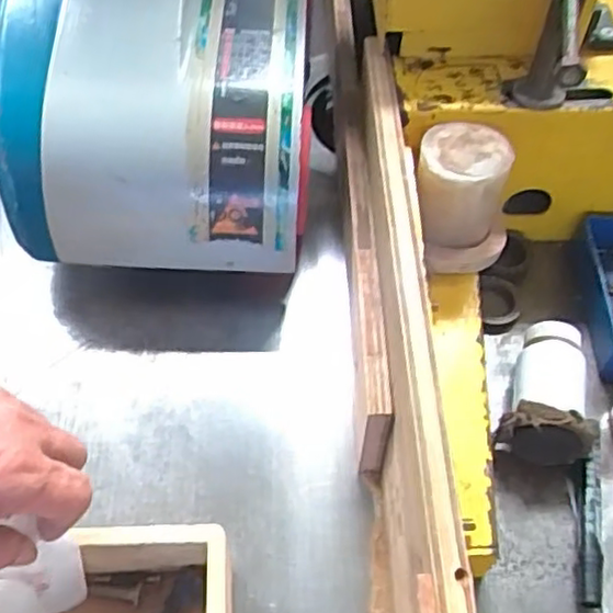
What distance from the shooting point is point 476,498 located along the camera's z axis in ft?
1.497

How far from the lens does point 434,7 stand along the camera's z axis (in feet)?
1.738

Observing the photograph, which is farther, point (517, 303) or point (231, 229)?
point (517, 303)

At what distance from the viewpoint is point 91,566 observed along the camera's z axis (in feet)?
1.415

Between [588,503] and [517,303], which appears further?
[517,303]

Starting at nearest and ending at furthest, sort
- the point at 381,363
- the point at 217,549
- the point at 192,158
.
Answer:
the point at 217,549 → the point at 381,363 → the point at 192,158

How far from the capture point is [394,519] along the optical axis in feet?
1.433

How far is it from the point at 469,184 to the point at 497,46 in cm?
13.2

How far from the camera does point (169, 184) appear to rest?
53.2cm

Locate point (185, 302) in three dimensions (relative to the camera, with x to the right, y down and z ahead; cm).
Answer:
(-10.0, -0.4, 60.3)

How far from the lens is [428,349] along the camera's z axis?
0.406m

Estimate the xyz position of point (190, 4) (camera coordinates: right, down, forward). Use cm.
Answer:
(-8.9, -23.1, 56.3)

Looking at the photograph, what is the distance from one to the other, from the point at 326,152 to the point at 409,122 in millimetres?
177

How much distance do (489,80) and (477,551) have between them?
0.339 m

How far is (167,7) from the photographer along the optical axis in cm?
55.4

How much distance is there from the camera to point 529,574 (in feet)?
1.564

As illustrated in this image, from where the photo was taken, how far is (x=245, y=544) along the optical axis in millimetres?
483

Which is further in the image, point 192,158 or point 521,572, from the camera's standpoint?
point 192,158

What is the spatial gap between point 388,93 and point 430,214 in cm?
9.6

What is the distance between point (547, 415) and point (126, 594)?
0.292 m

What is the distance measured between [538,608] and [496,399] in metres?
0.152

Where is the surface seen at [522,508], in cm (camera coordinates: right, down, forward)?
(14.8, 13.8, 50.1)

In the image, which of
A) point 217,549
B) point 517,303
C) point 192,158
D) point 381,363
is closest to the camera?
point 217,549
